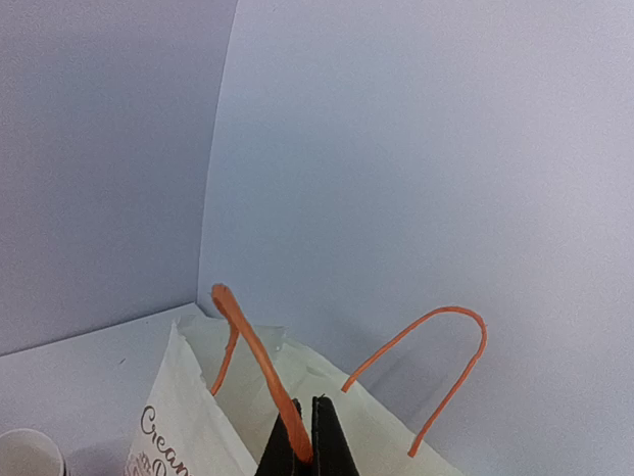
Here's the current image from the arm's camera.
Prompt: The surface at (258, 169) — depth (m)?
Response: Approximately 0.505 meters.

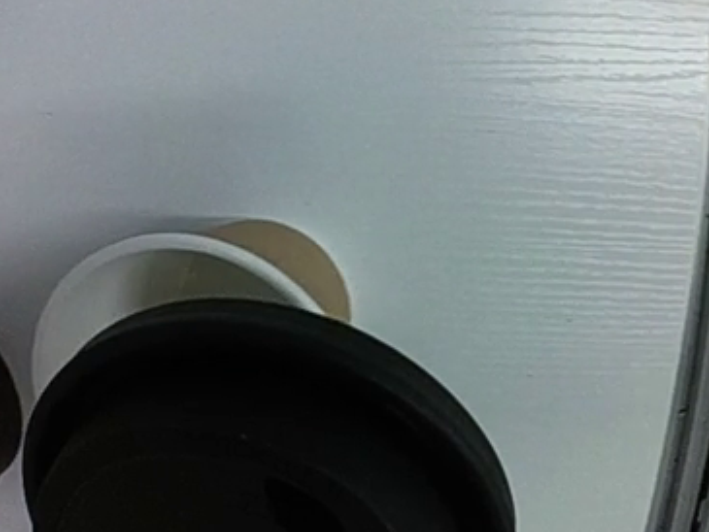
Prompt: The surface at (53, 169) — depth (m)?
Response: Approximately 0.241 meters.

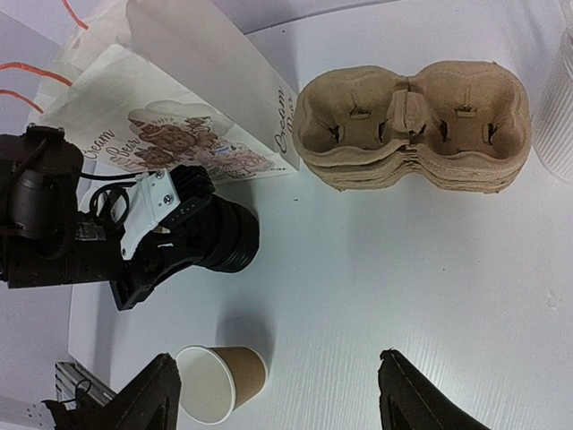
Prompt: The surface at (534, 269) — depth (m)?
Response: Approximately 0.232 meters.

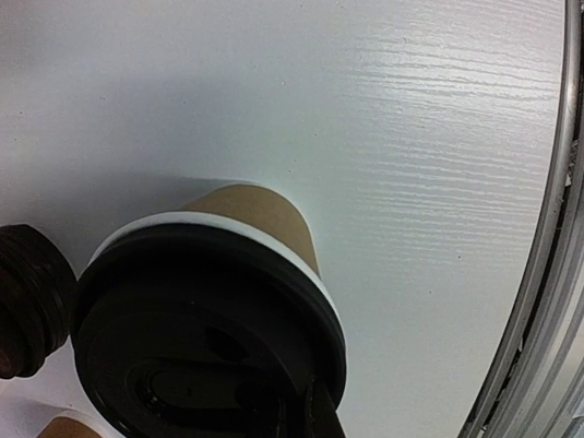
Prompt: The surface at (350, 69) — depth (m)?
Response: Approximately 0.164 meters.

